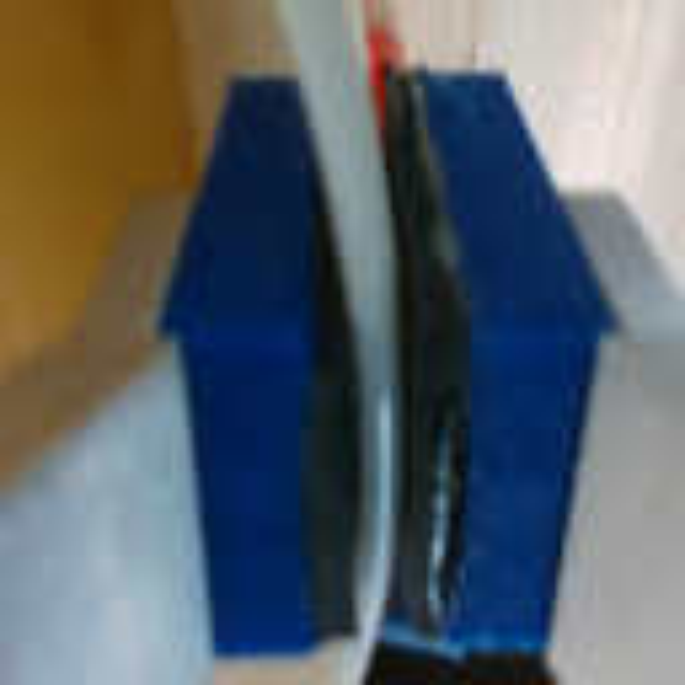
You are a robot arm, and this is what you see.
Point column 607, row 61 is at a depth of 0.435m.
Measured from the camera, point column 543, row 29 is 0.431m away.
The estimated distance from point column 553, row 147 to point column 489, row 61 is 0.067m.
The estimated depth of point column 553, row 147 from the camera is 0.464m.
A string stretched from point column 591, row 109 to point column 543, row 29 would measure 0.054m.
